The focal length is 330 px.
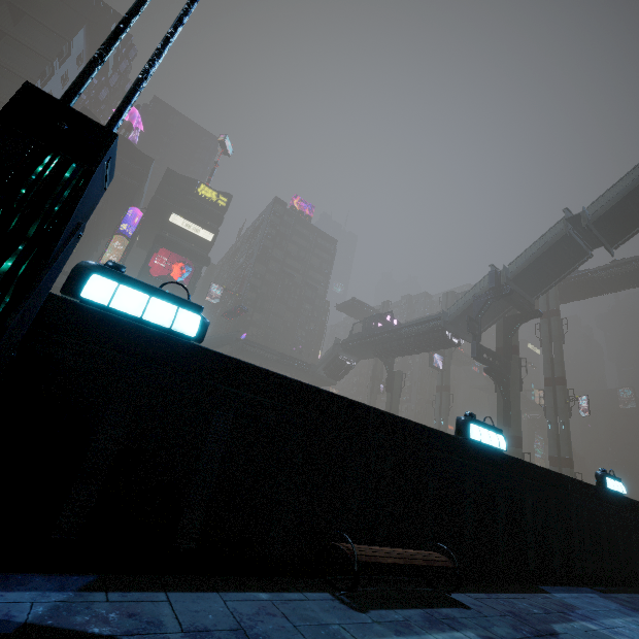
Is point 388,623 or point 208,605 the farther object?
point 388,623

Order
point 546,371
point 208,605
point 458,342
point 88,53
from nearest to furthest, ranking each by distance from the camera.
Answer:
point 208,605 → point 458,342 → point 546,371 → point 88,53

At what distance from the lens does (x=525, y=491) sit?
6.05 meters

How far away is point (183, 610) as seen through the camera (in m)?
2.29

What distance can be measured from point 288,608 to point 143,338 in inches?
106

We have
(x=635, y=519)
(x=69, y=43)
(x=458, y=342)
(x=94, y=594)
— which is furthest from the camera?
(x=69, y=43)

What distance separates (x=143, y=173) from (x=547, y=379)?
67.6 metres

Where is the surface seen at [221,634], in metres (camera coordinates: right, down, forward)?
(-0.64, 2.04, 2.11)

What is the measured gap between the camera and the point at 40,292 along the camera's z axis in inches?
87.0

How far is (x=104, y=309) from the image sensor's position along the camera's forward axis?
10.1 ft

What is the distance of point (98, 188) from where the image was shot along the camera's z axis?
101 inches

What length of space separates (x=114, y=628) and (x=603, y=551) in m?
9.66

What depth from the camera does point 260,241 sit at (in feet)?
214

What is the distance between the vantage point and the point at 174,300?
345cm

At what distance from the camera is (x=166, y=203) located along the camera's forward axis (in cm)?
5685

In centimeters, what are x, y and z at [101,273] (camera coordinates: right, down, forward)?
(-208, -44, 312)

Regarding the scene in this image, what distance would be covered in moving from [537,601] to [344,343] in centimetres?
4416

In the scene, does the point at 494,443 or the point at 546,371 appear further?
the point at 546,371

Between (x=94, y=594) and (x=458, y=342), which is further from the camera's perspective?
(x=458, y=342)

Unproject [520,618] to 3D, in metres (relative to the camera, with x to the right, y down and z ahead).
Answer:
(2.29, 3.40, 3.75)

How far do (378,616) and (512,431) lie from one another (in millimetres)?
33931

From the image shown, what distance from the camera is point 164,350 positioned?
328cm

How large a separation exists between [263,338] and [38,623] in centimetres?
5933
